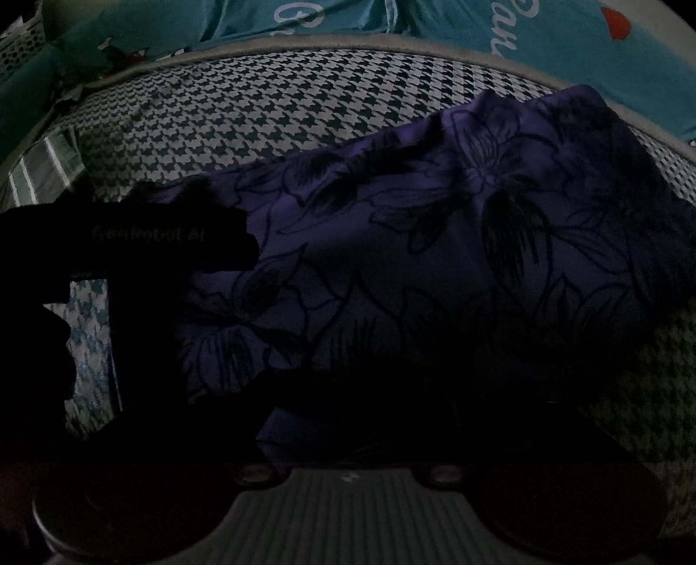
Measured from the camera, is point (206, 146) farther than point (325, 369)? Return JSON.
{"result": true}
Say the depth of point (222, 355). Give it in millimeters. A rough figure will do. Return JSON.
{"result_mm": 161}
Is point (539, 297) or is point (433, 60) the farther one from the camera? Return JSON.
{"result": "point (433, 60)"}
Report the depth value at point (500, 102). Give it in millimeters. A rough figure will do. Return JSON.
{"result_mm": 190}
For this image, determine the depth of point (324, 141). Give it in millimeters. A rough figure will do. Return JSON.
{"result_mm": 246}
